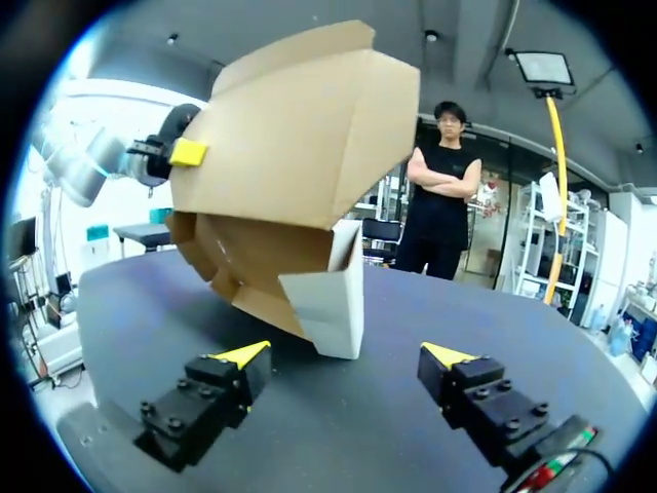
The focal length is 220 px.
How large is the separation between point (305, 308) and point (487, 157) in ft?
12.118

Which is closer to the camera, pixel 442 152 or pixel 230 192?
pixel 230 192

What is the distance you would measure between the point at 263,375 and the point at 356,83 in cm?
16.7

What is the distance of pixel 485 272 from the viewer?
2994mm

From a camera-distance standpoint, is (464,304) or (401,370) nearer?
(401,370)

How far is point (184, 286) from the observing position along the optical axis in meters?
0.322

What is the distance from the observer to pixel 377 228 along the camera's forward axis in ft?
5.897

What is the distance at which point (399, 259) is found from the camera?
1314mm

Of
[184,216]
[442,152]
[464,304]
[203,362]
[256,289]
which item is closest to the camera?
[203,362]

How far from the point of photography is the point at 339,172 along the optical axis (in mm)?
97

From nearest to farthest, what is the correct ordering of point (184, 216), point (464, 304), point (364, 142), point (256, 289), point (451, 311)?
point (364, 142)
point (184, 216)
point (256, 289)
point (451, 311)
point (464, 304)

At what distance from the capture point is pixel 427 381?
0.089 meters

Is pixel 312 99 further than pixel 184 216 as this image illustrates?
No

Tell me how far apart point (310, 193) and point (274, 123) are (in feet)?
0.210

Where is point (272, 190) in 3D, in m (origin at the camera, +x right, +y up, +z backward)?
(-0.041, 0.043, -0.115)

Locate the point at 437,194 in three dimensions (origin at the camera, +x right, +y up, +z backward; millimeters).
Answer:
(535, 394, -1091)

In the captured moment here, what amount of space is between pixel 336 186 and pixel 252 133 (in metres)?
0.087

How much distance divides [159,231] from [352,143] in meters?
1.401

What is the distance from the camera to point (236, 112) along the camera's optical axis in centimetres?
13.2

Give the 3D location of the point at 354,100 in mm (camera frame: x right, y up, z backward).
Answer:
(6, 90, -93)

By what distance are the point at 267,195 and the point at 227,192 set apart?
0.043 metres

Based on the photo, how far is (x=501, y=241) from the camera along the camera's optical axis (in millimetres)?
2753

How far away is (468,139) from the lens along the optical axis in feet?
8.445
